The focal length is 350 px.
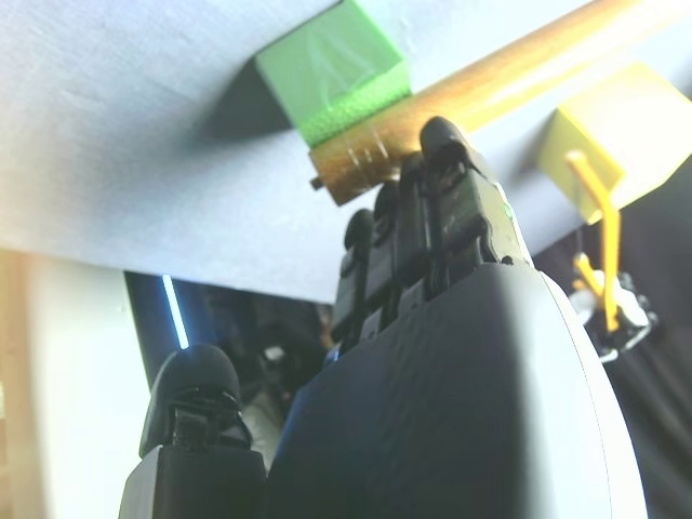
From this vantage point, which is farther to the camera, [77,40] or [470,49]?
[470,49]

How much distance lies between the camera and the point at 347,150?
18.4 cm

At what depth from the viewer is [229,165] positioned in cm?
26.9

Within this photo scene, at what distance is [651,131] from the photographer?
1.221 feet

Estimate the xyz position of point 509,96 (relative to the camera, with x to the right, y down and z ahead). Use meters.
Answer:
(0.077, -0.100, 0.197)

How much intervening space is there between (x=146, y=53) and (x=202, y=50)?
0.093ft

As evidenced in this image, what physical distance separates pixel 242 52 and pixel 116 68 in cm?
6.7

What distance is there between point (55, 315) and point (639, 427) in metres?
1.227

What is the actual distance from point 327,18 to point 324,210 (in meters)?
0.182

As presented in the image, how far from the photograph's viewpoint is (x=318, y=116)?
186 millimetres

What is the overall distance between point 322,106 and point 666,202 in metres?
0.961

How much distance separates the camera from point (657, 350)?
83.5cm

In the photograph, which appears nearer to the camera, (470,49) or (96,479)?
(470,49)

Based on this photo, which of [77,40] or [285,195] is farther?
[285,195]

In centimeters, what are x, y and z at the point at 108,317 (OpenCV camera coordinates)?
(-43.4, 6.8, 58.8)

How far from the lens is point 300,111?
18.7 centimetres

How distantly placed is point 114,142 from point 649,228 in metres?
1.033

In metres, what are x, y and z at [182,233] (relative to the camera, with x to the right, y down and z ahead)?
(-0.160, -0.037, 0.303)

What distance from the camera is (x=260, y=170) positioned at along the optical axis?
0.939 ft

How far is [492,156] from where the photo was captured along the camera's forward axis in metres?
0.422

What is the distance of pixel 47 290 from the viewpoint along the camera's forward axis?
0.565 metres

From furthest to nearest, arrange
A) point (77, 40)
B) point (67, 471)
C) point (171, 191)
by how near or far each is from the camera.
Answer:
point (67, 471)
point (171, 191)
point (77, 40)

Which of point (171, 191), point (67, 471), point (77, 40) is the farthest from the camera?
point (67, 471)
